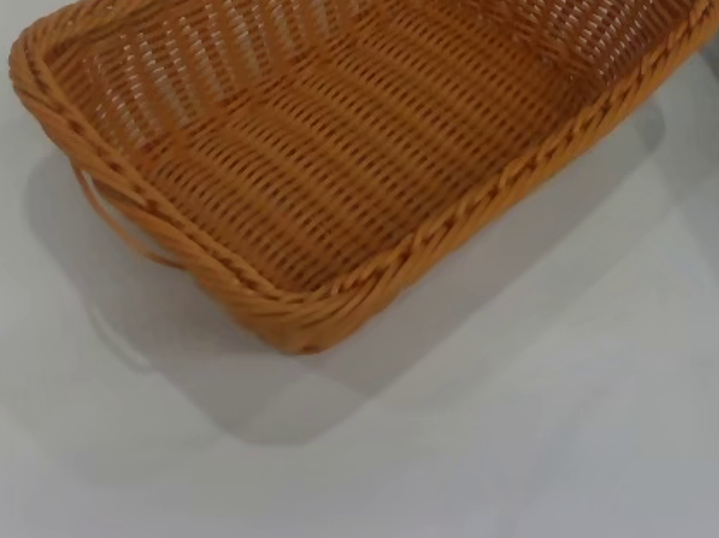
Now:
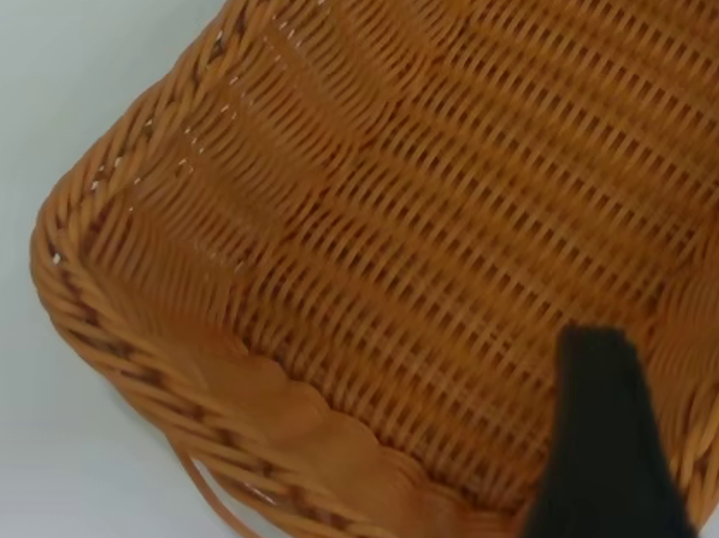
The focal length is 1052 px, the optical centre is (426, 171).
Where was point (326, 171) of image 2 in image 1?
[225, 105]
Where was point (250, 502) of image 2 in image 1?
[112, 200]
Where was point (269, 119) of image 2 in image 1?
[193, 47]
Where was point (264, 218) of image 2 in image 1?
[170, 118]
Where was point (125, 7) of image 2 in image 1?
out of view
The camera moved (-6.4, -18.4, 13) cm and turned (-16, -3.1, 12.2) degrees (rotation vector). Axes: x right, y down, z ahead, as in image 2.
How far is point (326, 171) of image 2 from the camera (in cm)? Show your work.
Same point in image 1: (225, 105)
Lens distortion: small
With the camera's turn undone = (225, 105) rotated by (16, 3.1, -12.2) degrees = (232, -158)
Parallax in y = -158 − 171 = -329 px
Pixels from centre = -158 − 171 = -329 px
Depth = (focal length × move down − pixels from centre × move ahead) ÷ parallax = (1052 × (-18.4) − (-329) × 13) ÷ (-329) = (-19356.8 − (-4277)) ÷ (-329) = -15079.8 ÷ (-329) = 45.8 cm
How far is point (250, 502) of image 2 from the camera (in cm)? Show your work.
Same point in image 1: (112, 200)
Lens distortion: small
With the camera's turn undone = (112, 200) rotated by (16, 3.1, -12.2) degrees = (148, -34)
Parallax in y = -34 − 502 = -536 px
Pixels from centre = -34 − 171 = -205 px
Depth = (focal length × move down − pixels from centre × move ahead) ÷ parallax = (1052 × (-18.4) − (-205) × 13) ÷ (-536) = (-19356.8 − (-2665)) ÷ (-536) = -16691.8 ÷ (-536) = 31.1 cm
